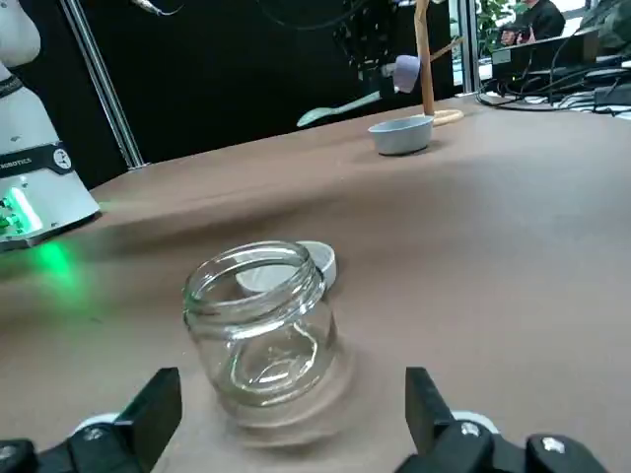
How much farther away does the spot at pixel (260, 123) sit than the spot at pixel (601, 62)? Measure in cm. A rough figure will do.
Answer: ~40 centimeters.
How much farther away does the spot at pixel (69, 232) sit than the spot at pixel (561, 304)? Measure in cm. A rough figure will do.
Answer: ~46 centimeters.
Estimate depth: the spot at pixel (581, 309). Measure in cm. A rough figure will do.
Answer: ~23 centimeters.
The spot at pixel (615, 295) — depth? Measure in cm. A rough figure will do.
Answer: ~23 centimeters.
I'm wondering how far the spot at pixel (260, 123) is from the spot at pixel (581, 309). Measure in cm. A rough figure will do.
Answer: ~120 centimeters.
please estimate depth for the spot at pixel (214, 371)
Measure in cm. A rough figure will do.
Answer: ~23 centimeters.
